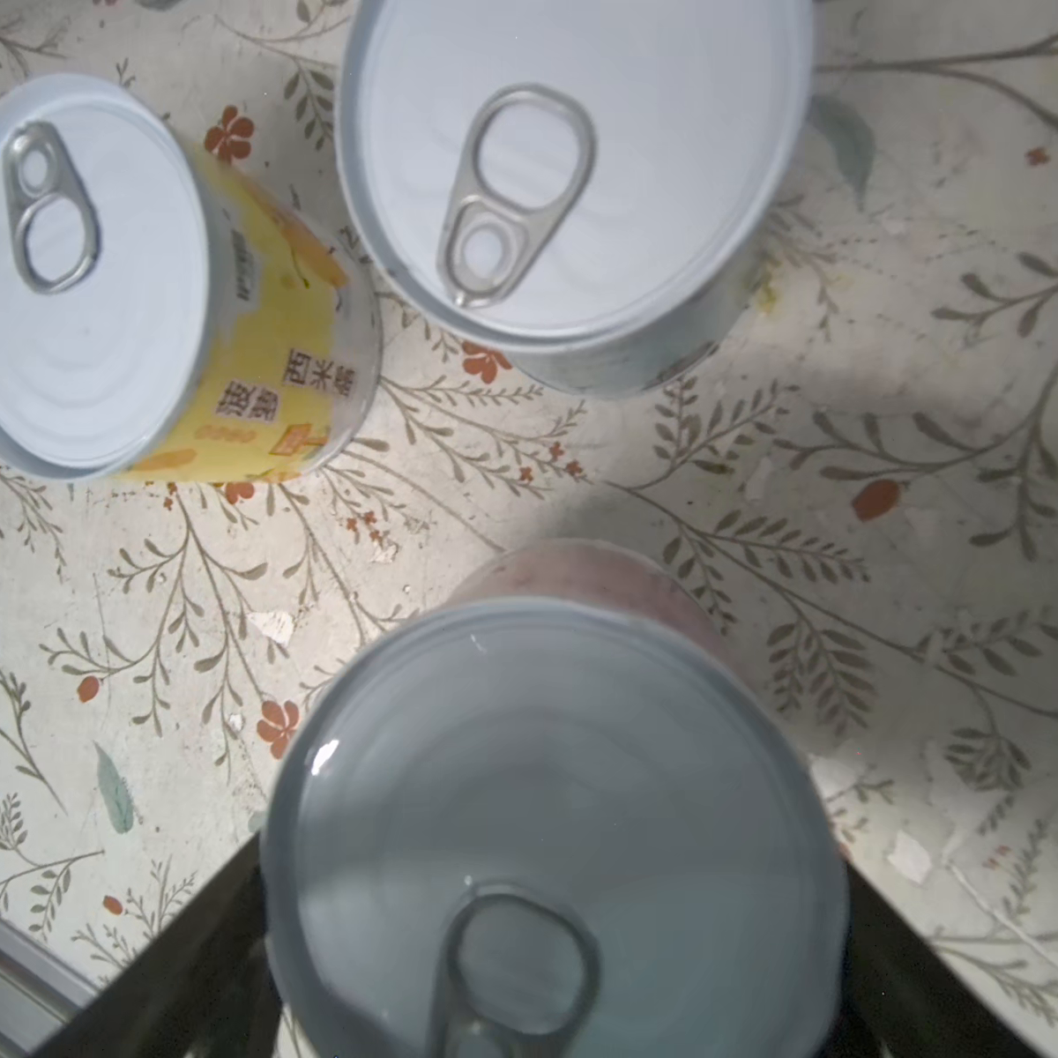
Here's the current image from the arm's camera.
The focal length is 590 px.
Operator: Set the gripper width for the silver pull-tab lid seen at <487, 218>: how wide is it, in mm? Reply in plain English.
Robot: The silver pull-tab lid seen at <487, 218> is roughly 19 mm across.
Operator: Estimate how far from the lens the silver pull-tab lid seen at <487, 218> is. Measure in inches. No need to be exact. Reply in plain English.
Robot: Along the camera's viewing axis, the silver pull-tab lid seen at <487, 218> is 4 in out.
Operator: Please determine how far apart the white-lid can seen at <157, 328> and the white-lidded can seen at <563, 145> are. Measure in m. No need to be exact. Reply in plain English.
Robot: The white-lid can seen at <157, 328> and the white-lidded can seen at <563, 145> are 0.08 m apart.
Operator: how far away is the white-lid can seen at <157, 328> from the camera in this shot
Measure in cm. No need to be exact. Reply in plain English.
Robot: Along the camera's viewing axis, the white-lid can seen at <157, 328> is 11 cm out.
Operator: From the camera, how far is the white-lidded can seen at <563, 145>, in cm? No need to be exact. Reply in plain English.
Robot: The white-lidded can seen at <563, 145> sits 9 cm from the camera.
